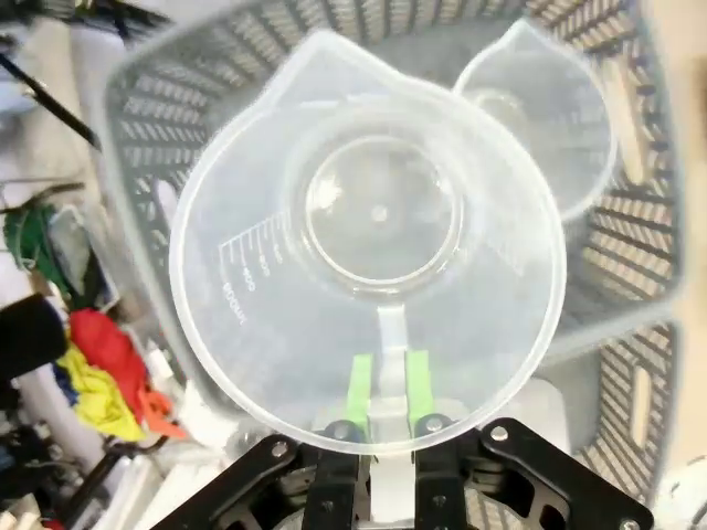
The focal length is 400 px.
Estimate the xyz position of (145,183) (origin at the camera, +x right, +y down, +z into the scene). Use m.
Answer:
(-0.124, -0.051, 0.210)

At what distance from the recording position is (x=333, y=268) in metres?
0.19

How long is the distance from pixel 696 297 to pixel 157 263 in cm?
47.7

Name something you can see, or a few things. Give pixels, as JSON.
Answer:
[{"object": "clear measuring beaker", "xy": [377, 220]}]

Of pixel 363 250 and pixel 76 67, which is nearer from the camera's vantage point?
pixel 363 250

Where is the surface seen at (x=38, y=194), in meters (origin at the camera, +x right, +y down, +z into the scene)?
(-1.140, -0.274, 1.096)

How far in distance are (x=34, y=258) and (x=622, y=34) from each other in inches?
63.18

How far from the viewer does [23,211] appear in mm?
1088

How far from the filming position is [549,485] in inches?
3.08

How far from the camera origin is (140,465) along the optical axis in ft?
4.89

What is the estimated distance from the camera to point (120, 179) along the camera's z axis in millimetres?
188

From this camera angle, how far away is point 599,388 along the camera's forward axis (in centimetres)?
33.5

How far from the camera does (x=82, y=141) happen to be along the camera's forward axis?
1197 millimetres

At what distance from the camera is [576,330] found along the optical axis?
0.20 m

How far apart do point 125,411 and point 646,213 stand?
56.68 inches

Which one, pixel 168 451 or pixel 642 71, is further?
pixel 168 451

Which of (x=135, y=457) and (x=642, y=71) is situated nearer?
(x=642, y=71)

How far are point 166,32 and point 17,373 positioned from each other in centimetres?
117.9
